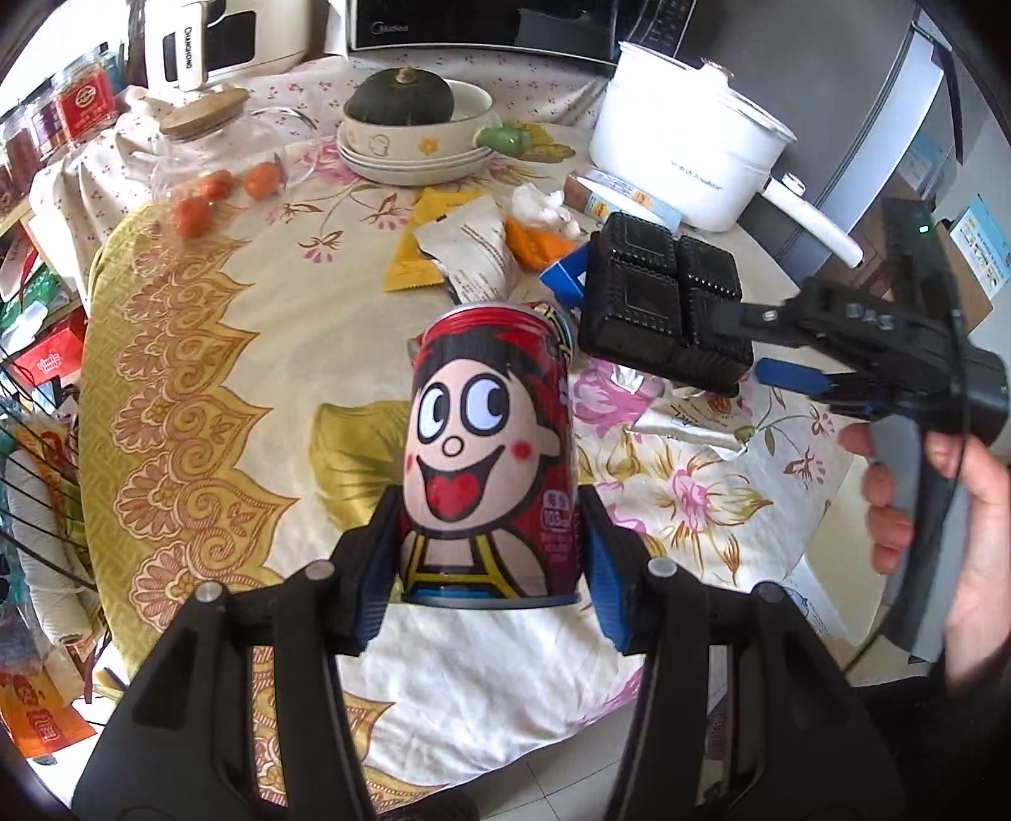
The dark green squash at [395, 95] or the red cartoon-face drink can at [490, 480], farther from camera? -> the dark green squash
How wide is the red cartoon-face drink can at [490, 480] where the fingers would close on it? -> 4.4 centimeters
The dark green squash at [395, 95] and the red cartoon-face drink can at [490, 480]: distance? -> 33.9 centimeters
